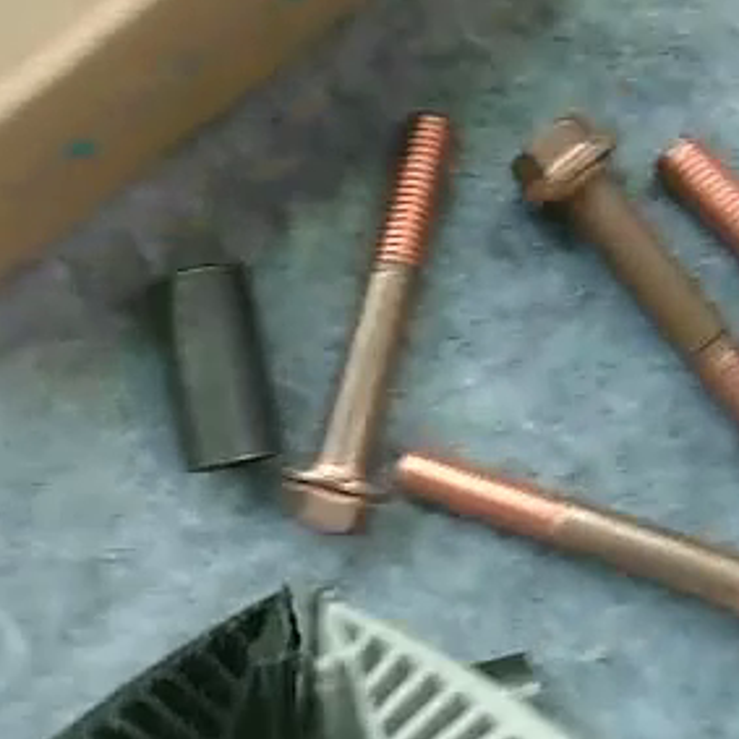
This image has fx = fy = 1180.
Tell me how far into the scene the cardboard box sits, measured from the camera. Answer in centimetres. Tell me briefly.
Answer:
Around 17.1 centimetres.
Can u tell how long the black sleeve is
Answer in centimetres. Tell me briefly.
Answer:
That's around 3.5 centimetres.
Let's figure out how wide the black sleeve is. Answer in centimetres. Tell me briefly.
Answer:
About 1.5 centimetres across.
How far is the cardboard box at (56, 90) from the black sleeve at (212, 361)? Answer in centimetres. Tell me briefly.
Answer:
Close to 5.2 centimetres.
